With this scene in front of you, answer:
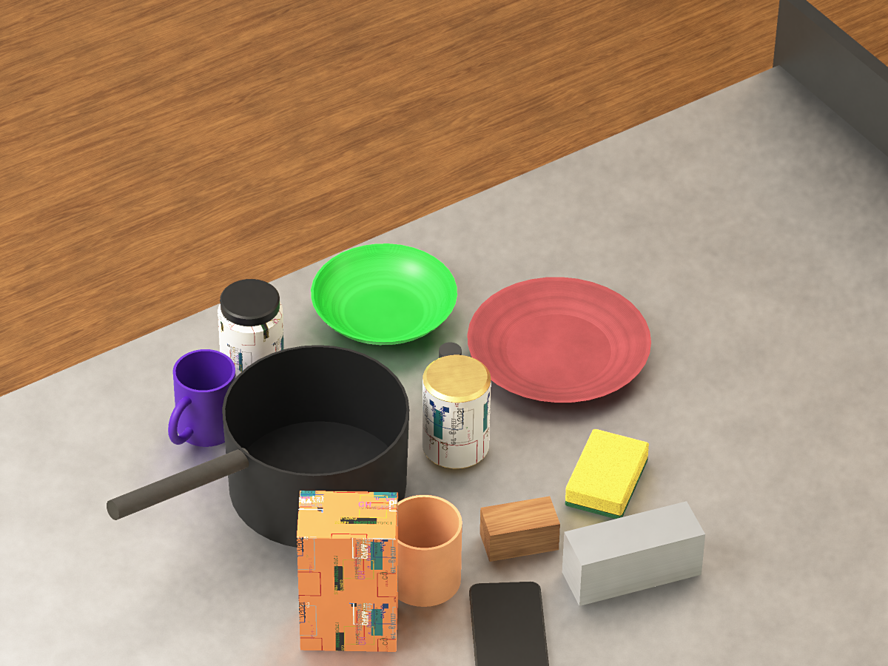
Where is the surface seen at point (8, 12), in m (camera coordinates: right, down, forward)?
(-0.741, -0.545, 5.405)

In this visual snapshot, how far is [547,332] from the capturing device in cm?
364.7

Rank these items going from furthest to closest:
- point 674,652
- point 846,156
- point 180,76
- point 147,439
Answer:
point 180,76 > point 846,156 > point 147,439 > point 674,652

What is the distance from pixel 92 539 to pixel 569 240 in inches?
28.34

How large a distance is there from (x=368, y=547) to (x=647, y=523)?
1.086 feet

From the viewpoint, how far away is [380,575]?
10.545 ft

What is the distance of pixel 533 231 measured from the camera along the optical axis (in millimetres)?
3782

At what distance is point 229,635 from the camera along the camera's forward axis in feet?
10.86

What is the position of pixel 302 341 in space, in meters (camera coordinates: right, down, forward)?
(-0.162, 0.010, 3.637)

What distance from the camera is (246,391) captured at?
135.97 inches

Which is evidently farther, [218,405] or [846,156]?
[846,156]

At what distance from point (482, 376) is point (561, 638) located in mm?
311

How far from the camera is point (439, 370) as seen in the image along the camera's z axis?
3.44 metres

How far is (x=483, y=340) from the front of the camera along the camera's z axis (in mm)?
3620

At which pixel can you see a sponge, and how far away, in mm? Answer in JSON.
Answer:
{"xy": [607, 473], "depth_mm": 3448}

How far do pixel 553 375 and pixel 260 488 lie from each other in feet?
1.35

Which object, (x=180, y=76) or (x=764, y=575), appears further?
(x=180, y=76)

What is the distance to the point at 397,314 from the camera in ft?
12.03

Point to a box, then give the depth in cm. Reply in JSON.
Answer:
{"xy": [348, 570], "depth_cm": 321.0}
